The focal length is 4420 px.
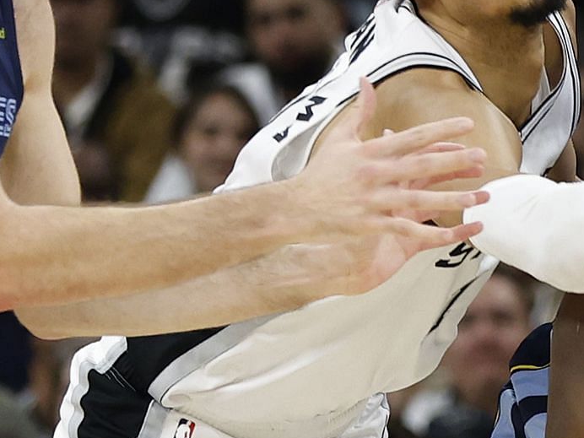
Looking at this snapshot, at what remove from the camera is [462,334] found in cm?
1564

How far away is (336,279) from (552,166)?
2534 mm

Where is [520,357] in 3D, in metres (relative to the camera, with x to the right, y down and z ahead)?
(0.53, 0.32, 10.17)

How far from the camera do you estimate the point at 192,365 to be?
30.7 ft

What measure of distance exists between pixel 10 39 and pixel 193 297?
57 cm

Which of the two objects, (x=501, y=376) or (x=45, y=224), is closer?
(x=45, y=224)

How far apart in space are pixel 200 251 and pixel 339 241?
26cm

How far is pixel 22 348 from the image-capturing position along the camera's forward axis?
17.0m

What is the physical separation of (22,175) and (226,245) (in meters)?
1.43

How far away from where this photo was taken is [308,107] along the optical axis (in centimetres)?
925

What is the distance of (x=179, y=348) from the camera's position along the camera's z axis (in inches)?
371

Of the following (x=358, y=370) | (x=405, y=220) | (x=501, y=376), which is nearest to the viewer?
(x=405, y=220)

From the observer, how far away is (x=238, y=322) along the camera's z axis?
8.90 m

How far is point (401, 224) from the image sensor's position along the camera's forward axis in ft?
22.4

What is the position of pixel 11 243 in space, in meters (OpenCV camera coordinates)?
(-0.44, 0.04, 6.91)

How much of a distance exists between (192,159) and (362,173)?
9.71 m

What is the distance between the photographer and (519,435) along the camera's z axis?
9.93 meters

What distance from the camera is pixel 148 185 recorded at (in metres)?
17.4

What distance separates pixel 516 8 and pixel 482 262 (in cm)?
54

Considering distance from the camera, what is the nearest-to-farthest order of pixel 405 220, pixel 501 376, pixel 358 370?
pixel 405 220 → pixel 358 370 → pixel 501 376

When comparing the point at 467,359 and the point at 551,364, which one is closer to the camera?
the point at 551,364

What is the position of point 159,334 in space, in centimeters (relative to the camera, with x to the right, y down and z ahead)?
(-27, 24, 906)
